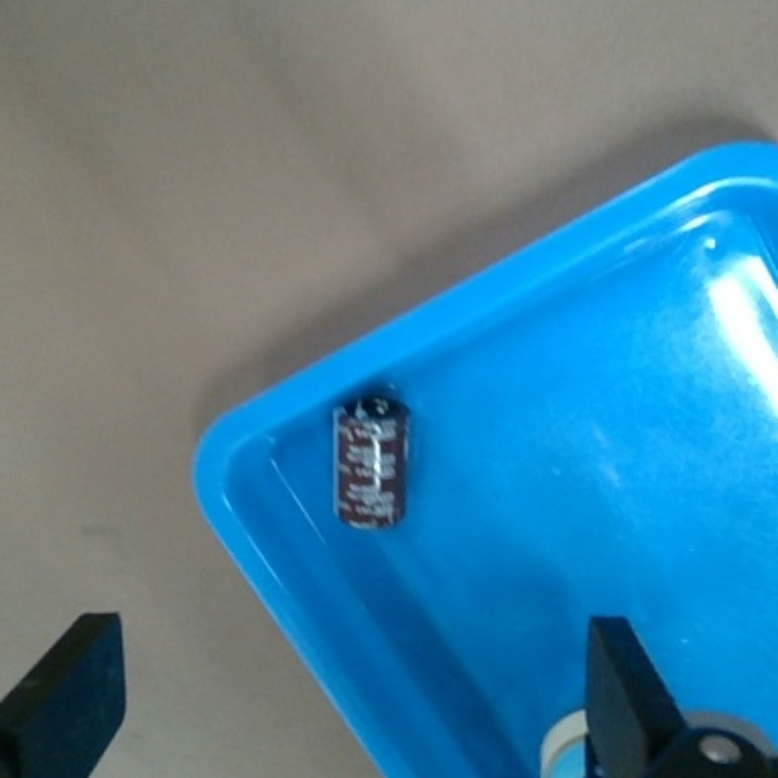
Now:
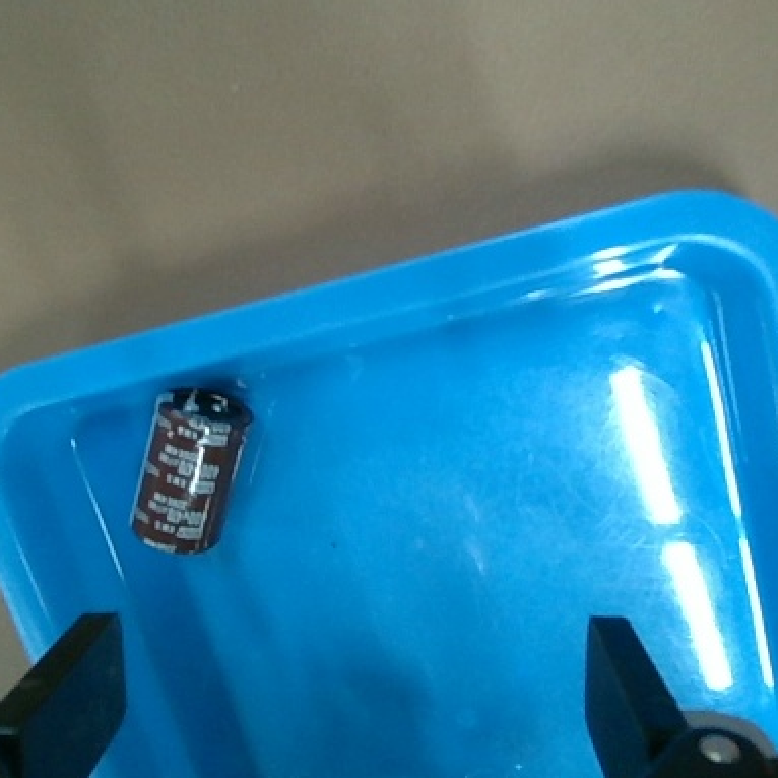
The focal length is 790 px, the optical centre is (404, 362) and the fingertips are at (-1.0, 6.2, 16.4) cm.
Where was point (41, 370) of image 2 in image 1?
[243, 414]
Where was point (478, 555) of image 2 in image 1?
[614, 477]
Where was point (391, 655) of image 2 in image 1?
[561, 573]
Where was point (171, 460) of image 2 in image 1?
[356, 457]
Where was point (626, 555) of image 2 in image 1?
[740, 450]
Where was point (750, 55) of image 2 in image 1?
[742, 17]
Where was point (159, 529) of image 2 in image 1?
[359, 512]
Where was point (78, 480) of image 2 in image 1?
[285, 490]
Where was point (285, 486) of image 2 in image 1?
[447, 459]
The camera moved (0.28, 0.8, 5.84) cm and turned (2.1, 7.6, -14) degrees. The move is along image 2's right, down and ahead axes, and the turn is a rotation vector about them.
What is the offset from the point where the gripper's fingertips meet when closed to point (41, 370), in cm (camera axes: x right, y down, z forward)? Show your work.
Same point in image 1: (243, 414)
Lens distortion: small
Without the rotation = (243, 414) rotated by (-2.1, -7.6, 14) degrees = (119, 390)
Parallax in x = 119 − 41 = 78 px
Pixels from centre = 119 − 404 = -285 px
Depth = (focal length × move right − pixels from centre × move ahead) ÷ parallax = (790 × 0.28 − (-285) × 5.84) ÷ 78 = (221.2 − (-1664.4)) ÷ 78 = 1885.6 ÷ 78 = 24.2 cm
Right of the camera = (x − centre x) × depth ÷ focal length = (41 − 404) × 24.2 ÷ 790 = -11.1 cm
Down from the camera = (y − centre y) × depth ÷ focal length = (370 − 362) × 24.2 ÷ 790 = 0.2 cm
Offset = (right, down, depth) − fingertips = (-11.1, 0.2, 24.2) − (-1.0, 6.2, 16.4) = (-10.1, -6.0, 7.8) cm
Is that point where the fingertips would close? no
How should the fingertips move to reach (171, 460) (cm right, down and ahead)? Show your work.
Same point in image 1: (356, 457)
Lens distortion: small
Without the rotation = (356, 457) rotated by (-2.1, -7.6, 14) degrees = (224, 461)
Parallax in x = 224 − 171 = 53 px
Pixels from centre = 224 − 404 = -180 px
Depth = (focal length × move right − pixels from centre × move ahead) ÷ parallax = (790 × 0.28 − (-180) × 5.84) ÷ 53 = (221.2 − (-1051.2)) ÷ 53 = 1272.4 ÷ 53 = 24.0 cm
Right of the camera = (x − centre x) × depth ÷ focal length = (171 − 404) × 24.0 ÷ 790 = -7.1 cm
Down from the camera = (y − centre y) × depth ÷ focal length = (460 − 362) × 24.0 ÷ 790 = 3.0 cm
Offset = (right, down, depth) − fingertips = (-7.1, 3.0, 24.0) − (-1.0, 6.2, 16.4) = (-6.1, -3.2, 7.6) cm
Is that point where the fingertips would close? no
